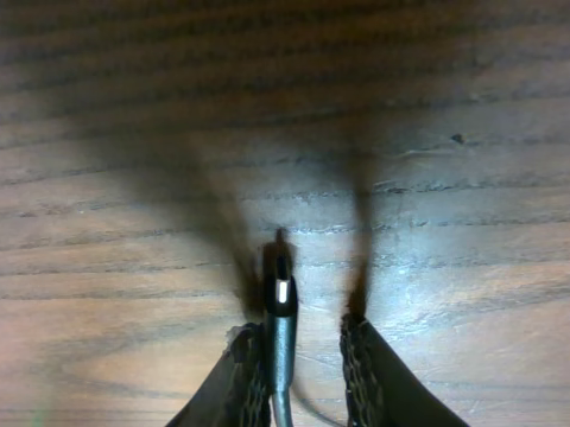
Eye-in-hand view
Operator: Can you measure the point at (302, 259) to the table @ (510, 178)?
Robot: 3.9 cm
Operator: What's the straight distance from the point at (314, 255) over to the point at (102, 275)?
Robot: 4.6 cm
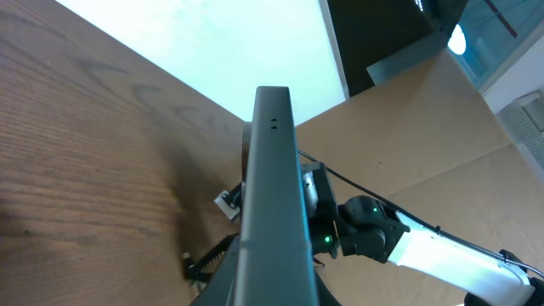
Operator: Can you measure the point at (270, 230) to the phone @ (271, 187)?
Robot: 1.5 cm
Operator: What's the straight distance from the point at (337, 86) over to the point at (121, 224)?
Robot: 86.2 cm
